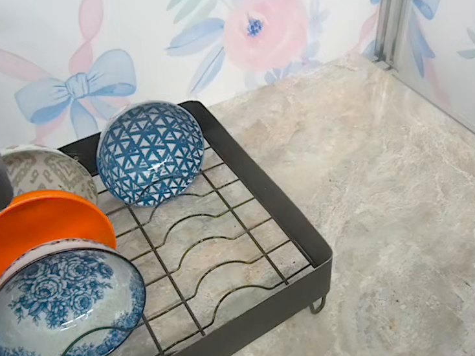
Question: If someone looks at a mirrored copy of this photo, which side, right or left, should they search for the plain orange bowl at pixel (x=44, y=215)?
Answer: Right

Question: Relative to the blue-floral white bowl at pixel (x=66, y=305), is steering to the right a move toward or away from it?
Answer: Away from

